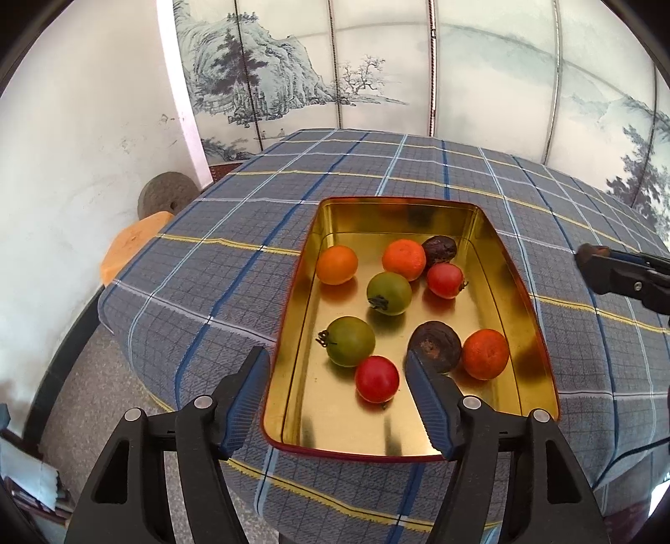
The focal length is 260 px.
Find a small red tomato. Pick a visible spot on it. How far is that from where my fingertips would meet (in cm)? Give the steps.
Where the fingertips would meet: at (335, 350), depth ≈ 13.1 cm
Small red tomato: at (377, 378), depth ≈ 14.9 cm
Forward = object depth − fingertip depth = 14.9 − 13.1 = 1.8 cm
Right of the fingertips ≈ 2.6 cm
Down from the fingertips ≈ 2.4 cm
Straight-line distance = √(forward² + right² + down²) = √(1.8² + 2.6² + 2.4²) = 4.0 cm
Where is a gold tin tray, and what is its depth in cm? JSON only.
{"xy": [315, 412], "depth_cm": 16.2}
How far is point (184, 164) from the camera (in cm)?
139.5
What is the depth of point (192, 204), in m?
0.405
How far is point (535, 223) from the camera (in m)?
0.298
